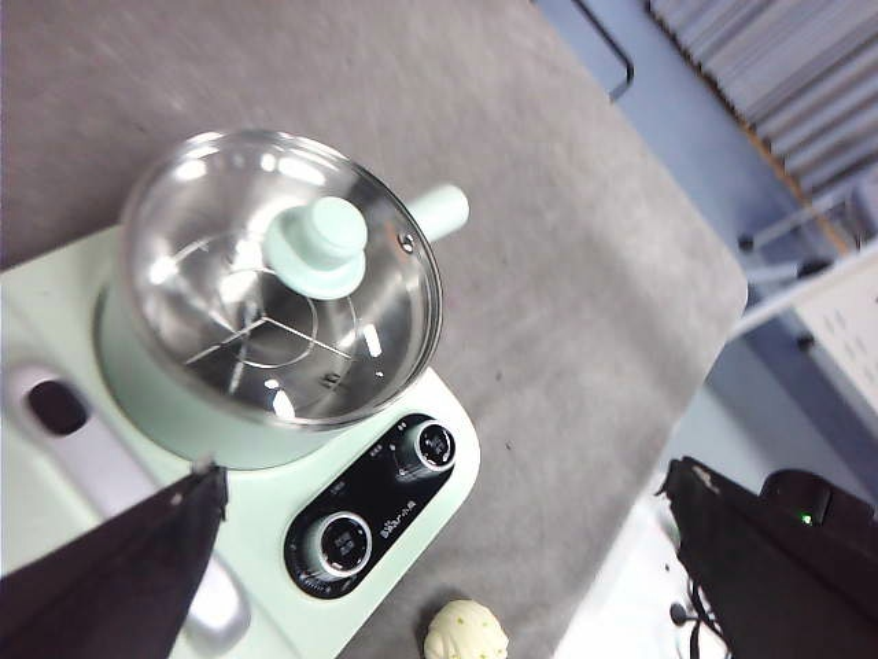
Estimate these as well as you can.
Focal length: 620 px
In the plane at right angles to the fingers, the tool must move to align with the knob @ <336, 548> by 6.0 centimetres left and 15.0 centimetres down.
The knob @ <336, 548> appears at a camera distance of 32.6 centimetres.
